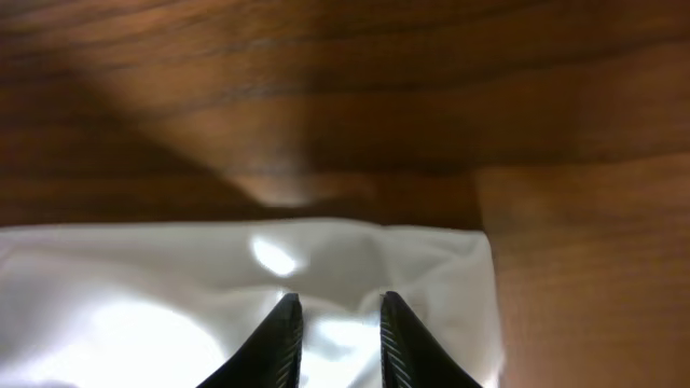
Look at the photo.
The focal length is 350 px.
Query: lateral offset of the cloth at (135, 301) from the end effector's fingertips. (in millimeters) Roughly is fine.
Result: 75 millimetres left
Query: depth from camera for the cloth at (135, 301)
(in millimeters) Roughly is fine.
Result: 127 millimetres
